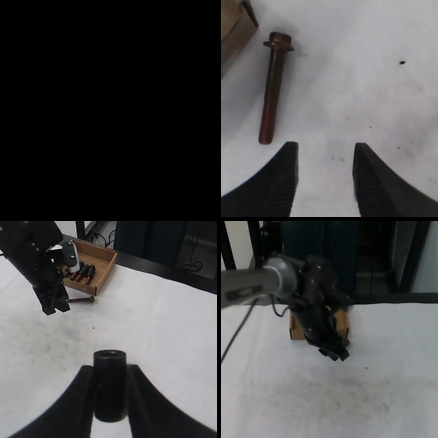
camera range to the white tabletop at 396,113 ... 7.2 inches
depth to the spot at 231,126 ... 6.5 inches
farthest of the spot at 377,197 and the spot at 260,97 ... the spot at 260,97
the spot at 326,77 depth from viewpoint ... 6.9 inches
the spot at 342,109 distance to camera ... 6.9 inches
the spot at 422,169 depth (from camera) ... 7.2 inches
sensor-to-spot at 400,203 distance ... 2.7 inches
